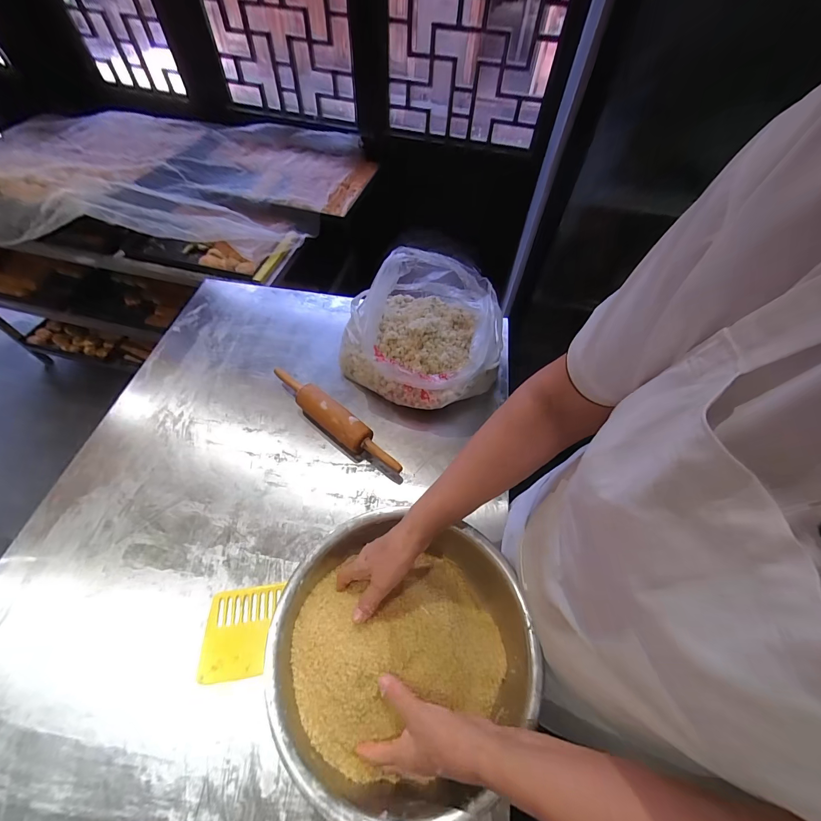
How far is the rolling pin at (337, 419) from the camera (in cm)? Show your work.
Edge pixels: (274, 369), (402, 481)
True size ~ 33.6 cm
Size in pixels = sqrt((402 - 274)**2 + (481 - 369)**2) = 170 px
Focal length ~ 360 px
Distance from the camera = focal length * true size / size in pixels = 360 * 33.6 / 170 = 71.2 cm
